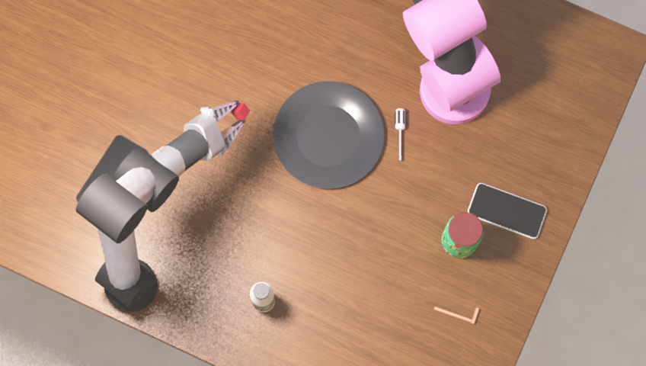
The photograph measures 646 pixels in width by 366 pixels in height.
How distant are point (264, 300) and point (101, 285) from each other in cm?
31.0

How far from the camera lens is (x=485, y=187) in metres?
2.78

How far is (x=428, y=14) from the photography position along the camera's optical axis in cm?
256.0

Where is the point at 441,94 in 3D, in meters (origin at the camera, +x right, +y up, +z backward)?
(0.228, 0.171, -2.687)

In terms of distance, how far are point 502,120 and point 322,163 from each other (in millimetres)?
375

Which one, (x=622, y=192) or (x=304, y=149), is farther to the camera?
(x=622, y=192)

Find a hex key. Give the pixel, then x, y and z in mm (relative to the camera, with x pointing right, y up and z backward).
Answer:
(458,316), at (264, -259, -2720)

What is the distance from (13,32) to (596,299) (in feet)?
5.42

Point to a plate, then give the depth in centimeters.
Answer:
(328, 135), 280.5 centimeters

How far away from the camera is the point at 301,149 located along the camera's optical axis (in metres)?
2.80

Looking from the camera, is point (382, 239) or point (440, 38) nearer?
point (440, 38)

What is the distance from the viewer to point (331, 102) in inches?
110.94

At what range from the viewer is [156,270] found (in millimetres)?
2744

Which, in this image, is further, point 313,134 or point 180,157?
point 313,134

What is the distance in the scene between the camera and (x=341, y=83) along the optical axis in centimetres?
281.7

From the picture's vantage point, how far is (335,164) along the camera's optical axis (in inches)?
109.89

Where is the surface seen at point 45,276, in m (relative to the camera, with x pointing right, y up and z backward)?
(-0.546, -0.183, -2.740)

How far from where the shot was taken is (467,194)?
2.78 m

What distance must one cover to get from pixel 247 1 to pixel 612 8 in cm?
131.3
